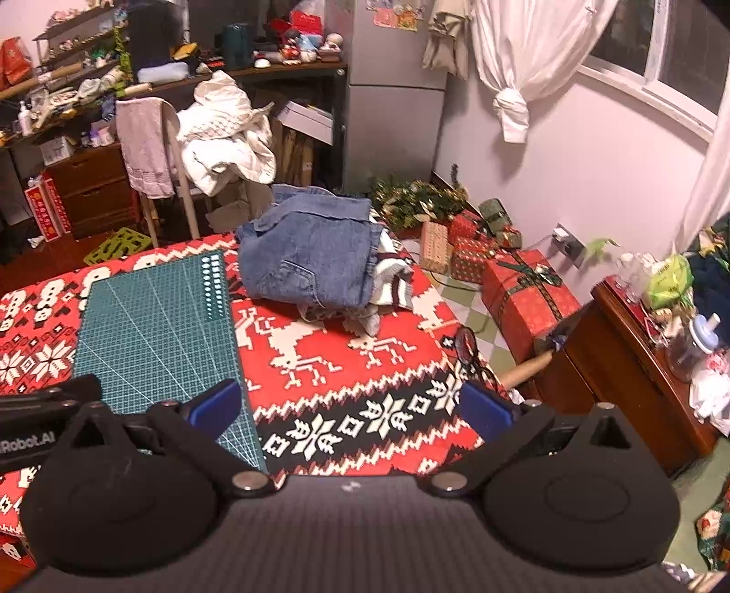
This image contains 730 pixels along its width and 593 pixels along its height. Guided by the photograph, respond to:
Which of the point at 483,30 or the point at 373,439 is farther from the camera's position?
the point at 483,30

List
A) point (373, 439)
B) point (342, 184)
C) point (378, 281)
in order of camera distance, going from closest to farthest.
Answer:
point (373, 439)
point (378, 281)
point (342, 184)

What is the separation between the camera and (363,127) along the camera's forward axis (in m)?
1.490

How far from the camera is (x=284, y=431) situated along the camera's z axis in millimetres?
396

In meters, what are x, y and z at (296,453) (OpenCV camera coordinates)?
(-0.064, 0.184, 0.377)

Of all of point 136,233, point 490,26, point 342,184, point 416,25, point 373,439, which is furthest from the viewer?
point 342,184

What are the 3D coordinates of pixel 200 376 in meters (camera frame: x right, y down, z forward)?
(-0.210, 0.107, 0.440)

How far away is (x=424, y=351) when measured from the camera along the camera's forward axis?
0.491 meters

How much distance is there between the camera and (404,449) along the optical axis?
0.385 meters

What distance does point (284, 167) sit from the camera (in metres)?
1.600

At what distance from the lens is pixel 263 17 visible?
1293 millimetres

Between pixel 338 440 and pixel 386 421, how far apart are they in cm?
6.6

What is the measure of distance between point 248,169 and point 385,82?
0.796 m

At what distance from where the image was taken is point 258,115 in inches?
43.44

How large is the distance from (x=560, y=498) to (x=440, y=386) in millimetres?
422

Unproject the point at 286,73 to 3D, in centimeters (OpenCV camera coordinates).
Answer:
(-27.7, -99.5, 123.1)

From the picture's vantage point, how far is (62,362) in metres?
0.423

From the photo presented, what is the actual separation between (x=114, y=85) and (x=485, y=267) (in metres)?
1.883

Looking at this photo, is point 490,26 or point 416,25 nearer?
point 490,26

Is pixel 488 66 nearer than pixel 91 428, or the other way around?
pixel 91 428

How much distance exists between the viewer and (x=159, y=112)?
794 mm

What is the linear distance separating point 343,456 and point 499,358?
34.05 inches

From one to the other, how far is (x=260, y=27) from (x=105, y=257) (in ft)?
4.637
